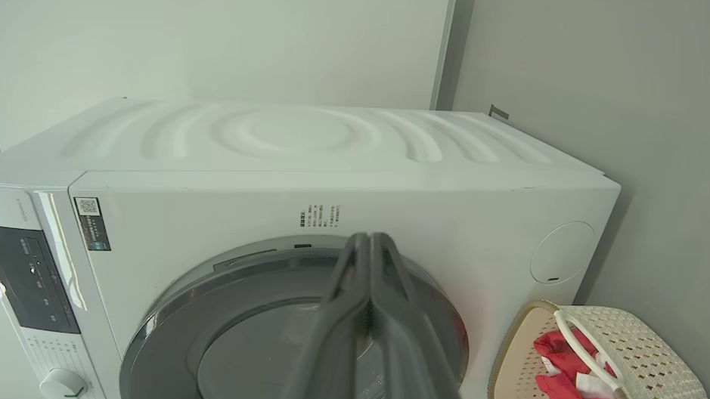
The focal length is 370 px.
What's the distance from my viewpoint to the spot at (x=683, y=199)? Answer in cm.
45.8 cm
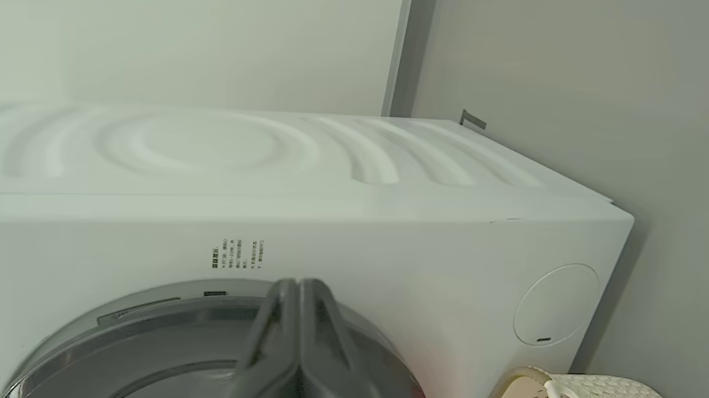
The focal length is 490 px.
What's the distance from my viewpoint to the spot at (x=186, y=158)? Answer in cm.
51.5 cm
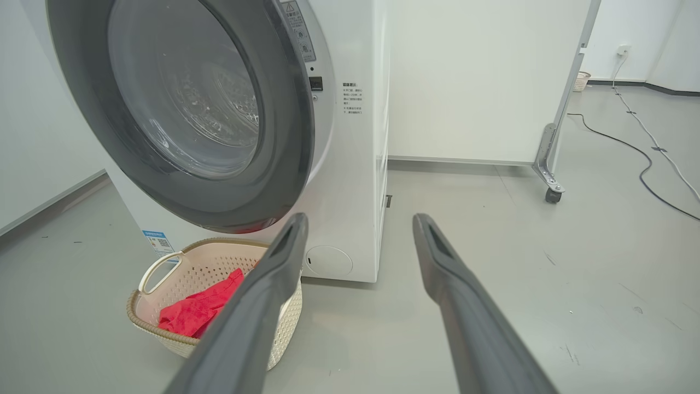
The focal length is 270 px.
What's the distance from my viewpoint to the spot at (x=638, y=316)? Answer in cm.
55.4 cm
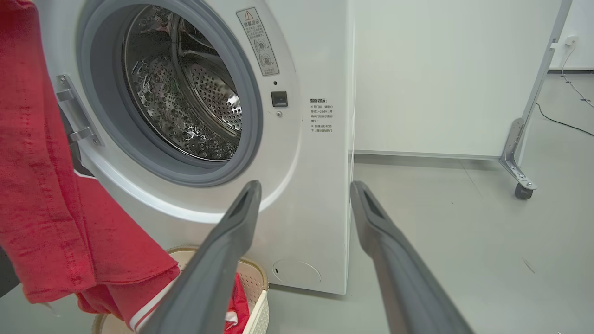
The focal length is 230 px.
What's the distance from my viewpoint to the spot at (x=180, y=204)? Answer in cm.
48.3 cm
